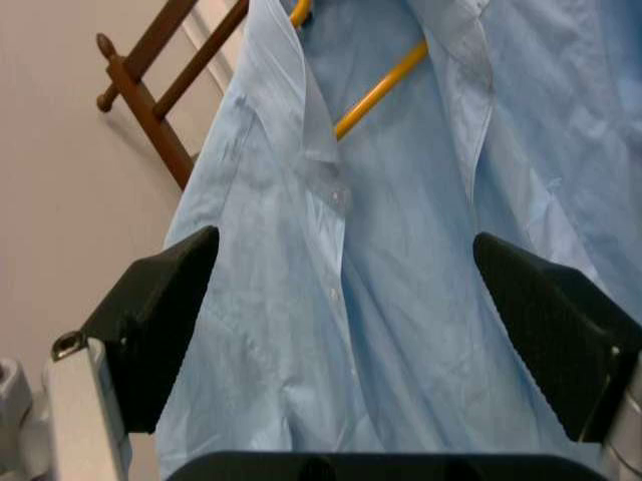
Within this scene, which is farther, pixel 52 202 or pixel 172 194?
pixel 172 194

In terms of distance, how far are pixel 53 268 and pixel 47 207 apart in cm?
8.9

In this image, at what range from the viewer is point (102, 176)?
25.86 inches

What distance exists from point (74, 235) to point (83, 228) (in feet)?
0.068

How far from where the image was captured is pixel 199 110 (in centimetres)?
97.0

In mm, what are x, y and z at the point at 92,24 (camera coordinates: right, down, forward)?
(-529, -381, 752)

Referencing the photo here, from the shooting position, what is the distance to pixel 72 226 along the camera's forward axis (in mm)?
567

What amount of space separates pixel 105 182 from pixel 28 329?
268mm

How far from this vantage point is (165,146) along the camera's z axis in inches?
27.91

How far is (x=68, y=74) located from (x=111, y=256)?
12.52 inches

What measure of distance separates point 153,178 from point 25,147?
0.235m

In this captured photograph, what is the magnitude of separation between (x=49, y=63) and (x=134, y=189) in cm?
23.5

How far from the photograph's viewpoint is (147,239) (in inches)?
26.73

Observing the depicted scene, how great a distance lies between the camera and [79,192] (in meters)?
0.603

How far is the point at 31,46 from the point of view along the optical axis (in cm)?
62.4

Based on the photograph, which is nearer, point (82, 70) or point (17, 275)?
point (17, 275)

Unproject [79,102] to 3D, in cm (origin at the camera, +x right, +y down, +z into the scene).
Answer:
(-49.8, -21.7, 66.9)

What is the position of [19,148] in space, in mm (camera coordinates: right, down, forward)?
(-509, -118, 546)

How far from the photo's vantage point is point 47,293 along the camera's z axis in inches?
19.50

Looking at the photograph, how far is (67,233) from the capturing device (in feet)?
1.823
